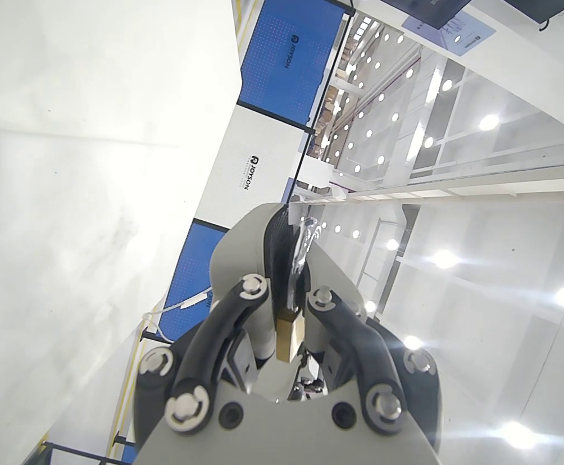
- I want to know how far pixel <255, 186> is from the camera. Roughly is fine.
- Roughly 3.2 m.
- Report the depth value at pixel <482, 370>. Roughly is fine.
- Roughly 5.2 m.
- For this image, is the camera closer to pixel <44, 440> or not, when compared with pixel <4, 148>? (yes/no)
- No.
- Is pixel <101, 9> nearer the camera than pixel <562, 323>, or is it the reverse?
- Pixel <101, 9>.
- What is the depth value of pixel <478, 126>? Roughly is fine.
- Roughly 5.5 m.
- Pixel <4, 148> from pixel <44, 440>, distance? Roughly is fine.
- Roughly 2.4 m.
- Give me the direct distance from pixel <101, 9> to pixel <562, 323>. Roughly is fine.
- Roughly 6.9 m.
